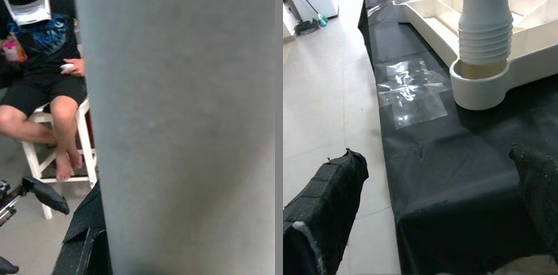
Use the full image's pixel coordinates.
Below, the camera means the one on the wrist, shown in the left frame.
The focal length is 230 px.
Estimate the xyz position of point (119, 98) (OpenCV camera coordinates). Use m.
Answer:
(-0.004, -0.009, 0.056)

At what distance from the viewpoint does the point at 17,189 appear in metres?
0.275

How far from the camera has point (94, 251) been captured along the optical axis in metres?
0.064

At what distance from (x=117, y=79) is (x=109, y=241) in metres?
0.044

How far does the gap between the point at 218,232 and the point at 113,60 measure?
0.162 ft

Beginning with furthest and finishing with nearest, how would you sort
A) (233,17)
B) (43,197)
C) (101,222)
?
(43,197), (101,222), (233,17)

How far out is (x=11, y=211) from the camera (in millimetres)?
259

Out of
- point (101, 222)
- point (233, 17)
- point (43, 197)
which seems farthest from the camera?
point (43, 197)

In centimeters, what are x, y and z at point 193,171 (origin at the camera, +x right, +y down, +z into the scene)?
(1.3, 0.8, 5.1)

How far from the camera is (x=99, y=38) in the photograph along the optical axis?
0.057 metres

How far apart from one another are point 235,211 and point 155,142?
0.025m

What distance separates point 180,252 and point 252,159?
0.097 ft

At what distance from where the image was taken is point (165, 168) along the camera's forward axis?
52 mm

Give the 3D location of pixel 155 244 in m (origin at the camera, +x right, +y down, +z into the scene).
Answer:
(0.005, 0.027, 0.059)

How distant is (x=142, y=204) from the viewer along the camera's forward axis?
0.191 feet

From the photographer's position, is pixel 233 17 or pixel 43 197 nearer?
pixel 233 17

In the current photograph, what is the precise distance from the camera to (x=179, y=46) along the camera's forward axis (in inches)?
2.01

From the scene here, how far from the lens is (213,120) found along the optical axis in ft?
0.172

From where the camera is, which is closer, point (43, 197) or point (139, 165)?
point (139, 165)

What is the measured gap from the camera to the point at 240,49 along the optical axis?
0.051m

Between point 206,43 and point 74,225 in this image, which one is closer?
point 206,43
